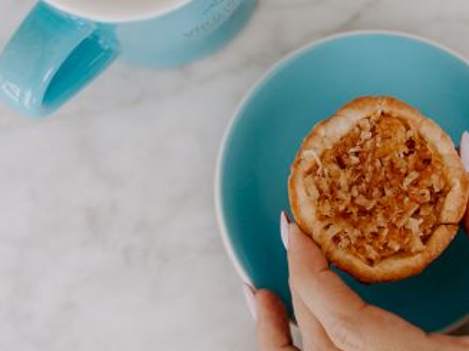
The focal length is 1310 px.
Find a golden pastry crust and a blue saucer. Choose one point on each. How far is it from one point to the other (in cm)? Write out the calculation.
Golden pastry crust: pixel (379, 189), depth ≈ 49.3 cm
Blue saucer: pixel (317, 101), depth ≈ 54.8 cm
Offset in the image plane ≈ 4.0 cm
Depth offset = 54.8 − 49.3 = 5.5 cm
Total distance = √(offset in the image plane² + depth offset²) = √(4.0² + 5.5²) = 6.8 cm
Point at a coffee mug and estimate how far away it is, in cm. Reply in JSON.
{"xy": [118, 20], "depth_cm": 45.6}
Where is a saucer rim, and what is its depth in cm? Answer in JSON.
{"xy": [340, 37], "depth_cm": 54.0}
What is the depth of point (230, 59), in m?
0.577
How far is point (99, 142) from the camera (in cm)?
57.7
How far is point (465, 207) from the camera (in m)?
0.487
